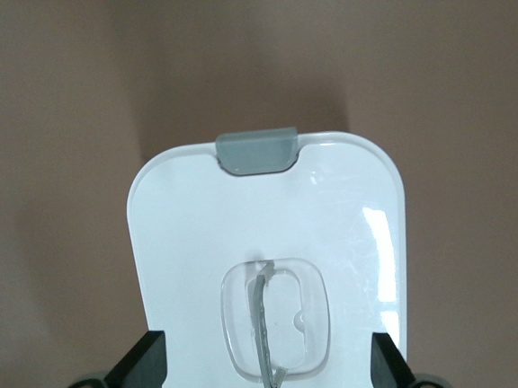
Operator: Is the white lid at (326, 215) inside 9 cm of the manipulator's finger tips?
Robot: no
